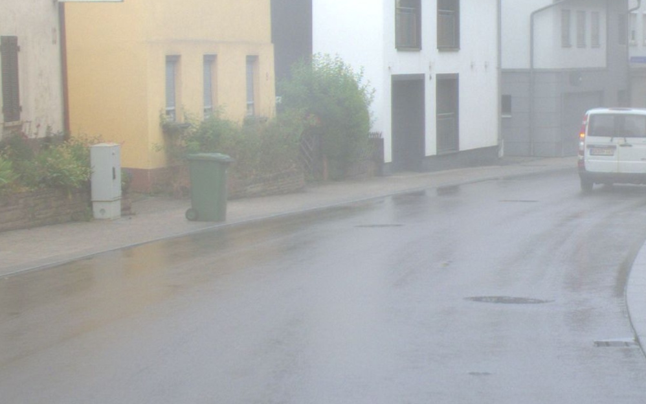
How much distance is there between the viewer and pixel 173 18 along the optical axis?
41761 millimetres

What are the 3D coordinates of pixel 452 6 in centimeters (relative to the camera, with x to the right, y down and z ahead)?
(350, -529, 6008)

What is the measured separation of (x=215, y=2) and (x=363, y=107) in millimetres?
9257

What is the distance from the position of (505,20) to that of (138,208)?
32829 millimetres

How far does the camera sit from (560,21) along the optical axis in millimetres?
74253

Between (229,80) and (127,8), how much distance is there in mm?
3870

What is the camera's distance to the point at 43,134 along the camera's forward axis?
3279cm

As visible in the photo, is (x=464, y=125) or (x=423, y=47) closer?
(x=423, y=47)

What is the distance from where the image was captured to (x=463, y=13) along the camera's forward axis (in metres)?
62.0

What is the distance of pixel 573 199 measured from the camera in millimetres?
45728

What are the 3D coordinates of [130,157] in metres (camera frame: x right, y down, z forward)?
(-2.94, -0.68, 33.89)

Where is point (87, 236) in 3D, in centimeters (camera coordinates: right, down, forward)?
(-313, 45, 2955)

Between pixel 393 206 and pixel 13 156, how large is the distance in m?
26.6

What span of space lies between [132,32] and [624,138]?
1212 centimetres

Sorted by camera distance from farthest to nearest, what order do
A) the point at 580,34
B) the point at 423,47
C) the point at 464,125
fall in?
the point at 580,34
the point at 464,125
the point at 423,47

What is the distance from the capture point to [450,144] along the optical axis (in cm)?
6039

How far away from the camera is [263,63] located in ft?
152

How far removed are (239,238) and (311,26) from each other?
22577 millimetres

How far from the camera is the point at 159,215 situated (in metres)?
35.4

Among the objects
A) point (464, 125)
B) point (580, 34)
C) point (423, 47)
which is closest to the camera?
point (423, 47)

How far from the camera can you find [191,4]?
42.6 meters
